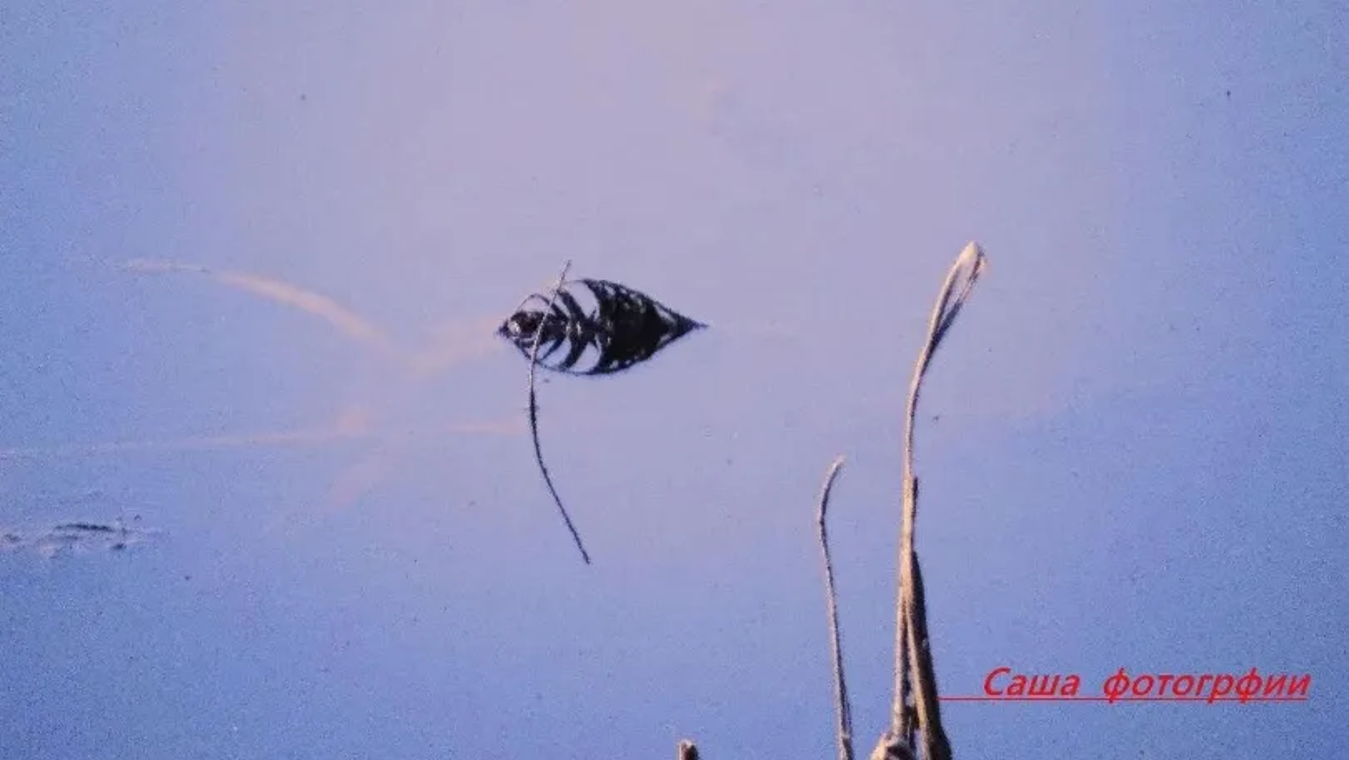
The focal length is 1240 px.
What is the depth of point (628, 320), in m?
0.831
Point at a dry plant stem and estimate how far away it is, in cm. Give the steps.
Location: (533, 419)
Endpoints: (563, 265), (587, 562)
Apparent size = sqrt((587 - 563)^2 + (562 - 265)^2) = 298 px
Real size ≈ 20.0 cm
Distance = focal length * real size / apparent size = 1240 * 20.0 / 298 = 83.2 cm
